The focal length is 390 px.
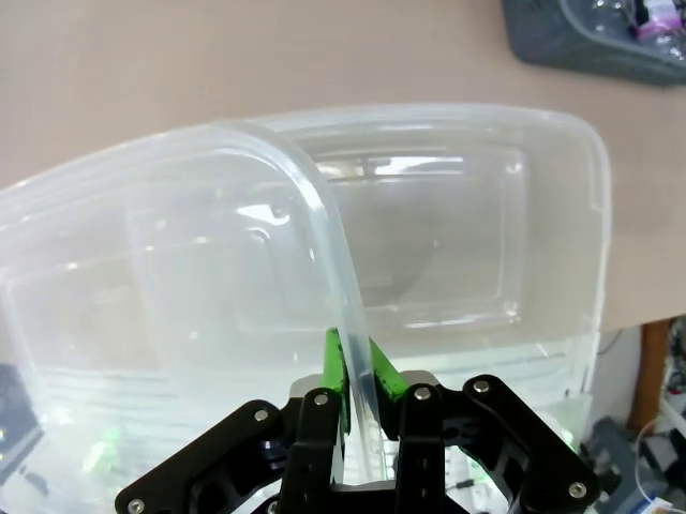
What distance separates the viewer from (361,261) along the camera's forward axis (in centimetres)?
33.8

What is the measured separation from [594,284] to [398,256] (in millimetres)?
204

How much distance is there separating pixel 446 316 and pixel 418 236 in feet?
0.263

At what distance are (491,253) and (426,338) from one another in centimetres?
10.0

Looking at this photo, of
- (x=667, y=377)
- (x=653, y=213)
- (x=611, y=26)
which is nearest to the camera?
(x=611, y=26)

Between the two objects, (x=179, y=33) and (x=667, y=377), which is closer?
(x=179, y=33)

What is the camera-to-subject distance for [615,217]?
313mm

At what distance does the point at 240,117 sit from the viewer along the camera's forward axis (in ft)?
1.019

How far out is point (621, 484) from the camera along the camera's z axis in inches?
43.00

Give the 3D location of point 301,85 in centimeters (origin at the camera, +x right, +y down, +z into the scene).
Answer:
(-3.5, -15.0, 30.1)

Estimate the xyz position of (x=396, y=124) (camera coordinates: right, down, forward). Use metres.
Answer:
(0.043, -0.116, 0.306)

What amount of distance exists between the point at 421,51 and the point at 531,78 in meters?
0.100

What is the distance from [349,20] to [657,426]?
6.510ft

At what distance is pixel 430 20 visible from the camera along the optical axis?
0.280 meters

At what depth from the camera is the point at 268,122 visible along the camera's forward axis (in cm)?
31.1

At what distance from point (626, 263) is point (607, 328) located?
0.234 ft

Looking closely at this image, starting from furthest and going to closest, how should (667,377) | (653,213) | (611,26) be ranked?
(667,377)
(653,213)
(611,26)

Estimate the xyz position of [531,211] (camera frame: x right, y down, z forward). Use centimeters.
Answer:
(16.7, -4.7, 31.8)

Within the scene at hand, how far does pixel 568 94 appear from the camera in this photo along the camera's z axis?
288 millimetres

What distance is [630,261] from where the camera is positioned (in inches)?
12.72

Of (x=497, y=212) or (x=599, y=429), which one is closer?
(x=497, y=212)

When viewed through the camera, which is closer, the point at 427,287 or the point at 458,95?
the point at 458,95

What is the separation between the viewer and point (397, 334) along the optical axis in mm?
354
